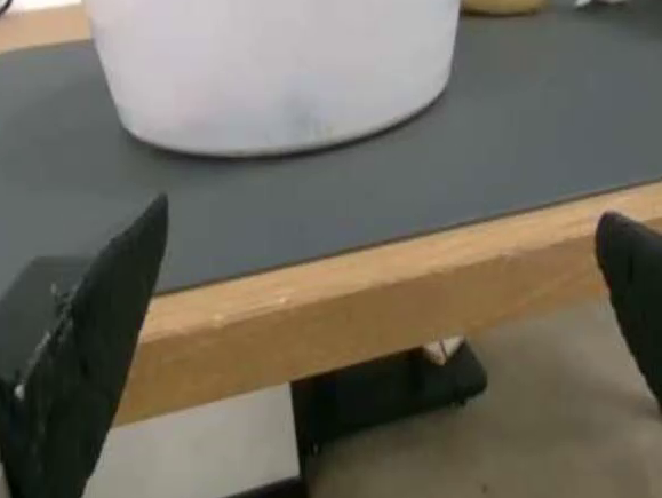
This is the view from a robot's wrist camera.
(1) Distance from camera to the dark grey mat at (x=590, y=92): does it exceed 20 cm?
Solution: Yes.
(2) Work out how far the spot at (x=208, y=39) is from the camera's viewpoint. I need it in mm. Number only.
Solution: 226
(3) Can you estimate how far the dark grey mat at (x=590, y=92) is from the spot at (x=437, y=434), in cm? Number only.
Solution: 95.8
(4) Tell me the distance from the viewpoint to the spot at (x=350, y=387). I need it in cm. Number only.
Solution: 124.5
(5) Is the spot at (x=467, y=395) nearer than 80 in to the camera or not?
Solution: Yes.
